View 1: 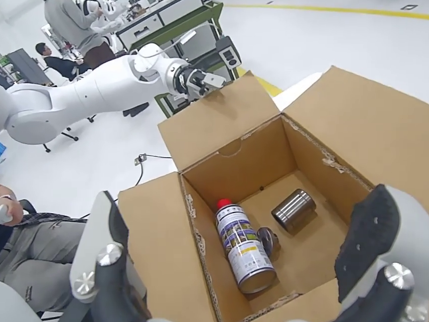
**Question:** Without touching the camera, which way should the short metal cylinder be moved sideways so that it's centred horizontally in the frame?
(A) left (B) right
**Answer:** A

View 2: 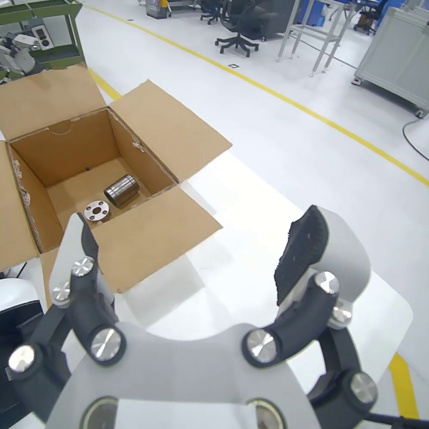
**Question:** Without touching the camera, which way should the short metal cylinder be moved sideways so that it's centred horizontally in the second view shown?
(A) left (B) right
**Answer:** B

